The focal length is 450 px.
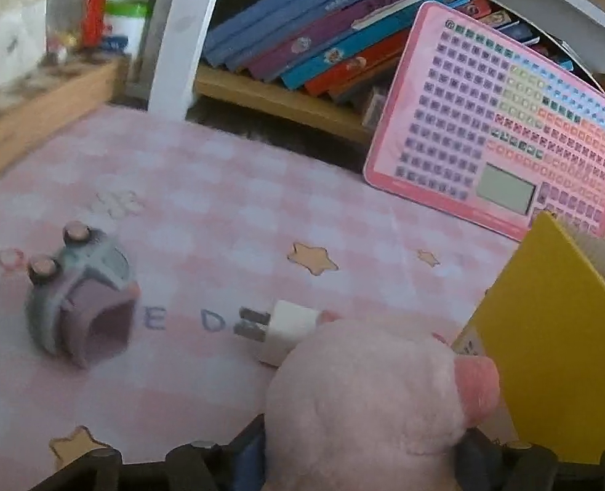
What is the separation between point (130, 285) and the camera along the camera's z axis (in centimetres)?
19.1

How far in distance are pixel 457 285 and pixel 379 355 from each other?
253 millimetres

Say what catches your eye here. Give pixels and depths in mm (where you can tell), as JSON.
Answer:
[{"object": "pink toy keyboard tablet", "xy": [503, 133], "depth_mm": 460}, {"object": "small grey toy car", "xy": [79, 299], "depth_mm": 175}, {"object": "white plug adapter", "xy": [291, 330]}, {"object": "pink plush pig", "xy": [374, 423], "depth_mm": 104}, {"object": "open cardboard box", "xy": [577, 336], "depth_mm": 146}]

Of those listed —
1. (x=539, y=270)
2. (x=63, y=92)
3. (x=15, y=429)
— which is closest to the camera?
(x=15, y=429)

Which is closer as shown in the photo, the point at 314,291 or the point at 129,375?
the point at 129,375

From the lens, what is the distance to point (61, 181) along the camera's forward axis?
309 mm

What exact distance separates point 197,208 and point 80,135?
0.517 ft

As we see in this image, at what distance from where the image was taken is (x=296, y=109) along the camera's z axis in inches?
19.04

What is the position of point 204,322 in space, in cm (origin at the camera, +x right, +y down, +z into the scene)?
(-5.2, 3.9, 23.7)

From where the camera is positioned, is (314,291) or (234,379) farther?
(314,291)

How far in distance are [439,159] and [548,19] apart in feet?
1.20

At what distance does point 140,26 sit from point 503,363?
52.3cm

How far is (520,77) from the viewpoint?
452mm

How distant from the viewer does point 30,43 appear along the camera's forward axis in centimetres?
32.8

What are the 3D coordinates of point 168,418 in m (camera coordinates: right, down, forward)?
(-0.059, 0.072, 0.182)

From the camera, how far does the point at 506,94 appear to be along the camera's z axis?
0.45 meters

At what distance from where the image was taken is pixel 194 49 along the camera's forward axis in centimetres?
43.0

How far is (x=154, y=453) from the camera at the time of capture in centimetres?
16.5
